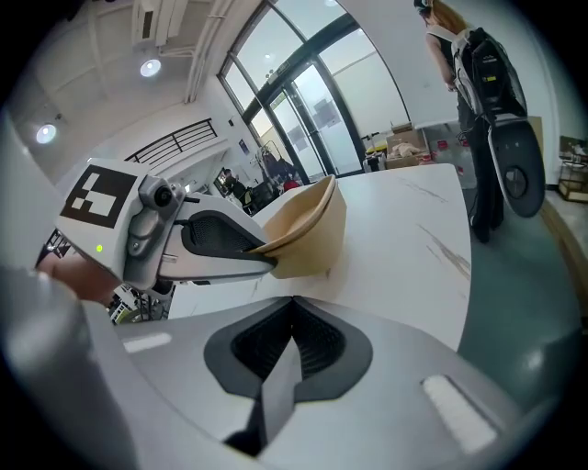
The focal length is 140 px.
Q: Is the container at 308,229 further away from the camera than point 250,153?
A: nope
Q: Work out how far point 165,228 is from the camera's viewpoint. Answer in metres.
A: roughly 0.098 metres
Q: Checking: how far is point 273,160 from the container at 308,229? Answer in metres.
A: roughly 3.584 metres
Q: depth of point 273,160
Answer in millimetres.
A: roughly 3206 millimetres
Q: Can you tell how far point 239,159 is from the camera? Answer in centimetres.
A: roughly 425.6 centimetres
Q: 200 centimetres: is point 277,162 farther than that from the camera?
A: yep
